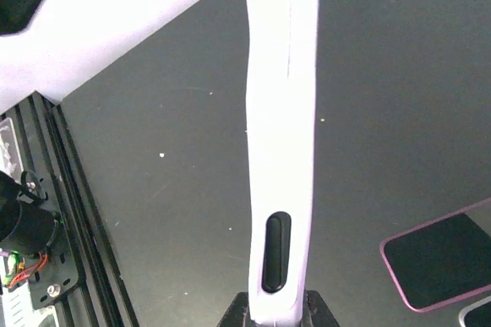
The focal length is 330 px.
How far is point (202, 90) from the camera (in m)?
0.484
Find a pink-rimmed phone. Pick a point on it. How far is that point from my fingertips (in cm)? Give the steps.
Where the fingertips would meet: at (276, 308), depth ≈ 9.6 cm
Pink-rimmed phone: at (482, 247), depth ≈ 29.4 cm
Forward = object depth − fingertip depth = 29.4 − 9.6 = 19.8 cm
Right of the fingertips ≈ 19.0 cm
Down from the fingertips ≈ 1.5 cm
Distance = √(forward² + right² + down²) = √(19.8² + 19.0² + 1.5²) = 27.5 cm
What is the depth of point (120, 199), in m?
0.446
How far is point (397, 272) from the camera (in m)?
0.307
